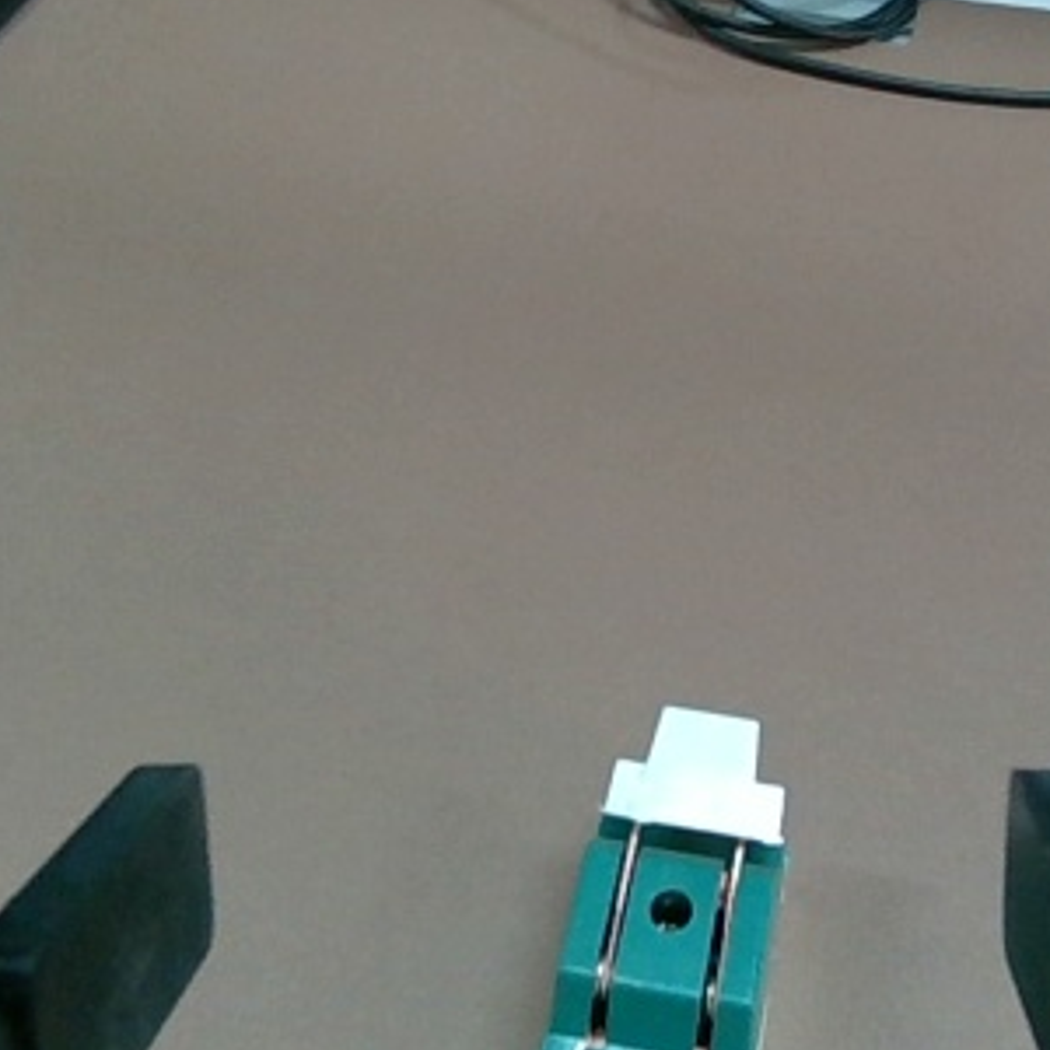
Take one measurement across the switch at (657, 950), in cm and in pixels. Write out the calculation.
True span ≈ 4.1 cm
Endpoints: (565, 935), (765, 969)
Span in the image = √((765 - 565)² + (969 - 935)²) = 203 px
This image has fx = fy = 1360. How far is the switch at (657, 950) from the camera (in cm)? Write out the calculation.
Depth = focal length × true span / span in the image = 1360 × 4.1 / 203 = 27.5 cm
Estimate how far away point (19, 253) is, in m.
0.474
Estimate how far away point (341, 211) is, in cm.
49.5
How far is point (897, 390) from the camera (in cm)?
44.2
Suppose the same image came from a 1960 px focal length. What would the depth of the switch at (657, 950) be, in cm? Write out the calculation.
Depth = focal length × true span / span in the image = 1960 × 4.1 / 203 = 39.6 cm
